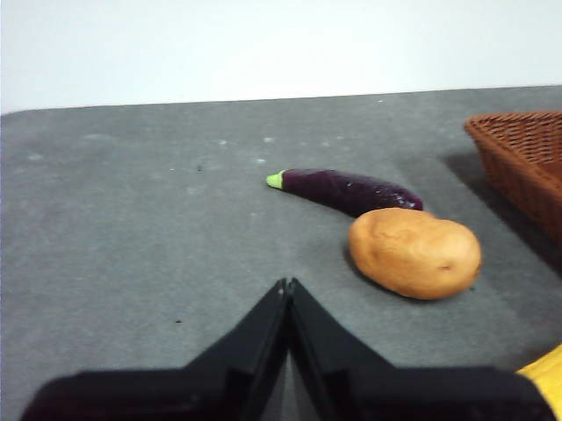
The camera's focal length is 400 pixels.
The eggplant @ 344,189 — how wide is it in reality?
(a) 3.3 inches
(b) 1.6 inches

b

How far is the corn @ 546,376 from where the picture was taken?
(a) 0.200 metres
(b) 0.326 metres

a

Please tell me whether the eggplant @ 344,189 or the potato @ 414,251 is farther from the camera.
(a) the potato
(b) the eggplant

b

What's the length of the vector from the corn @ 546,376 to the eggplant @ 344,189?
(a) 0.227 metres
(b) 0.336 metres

a

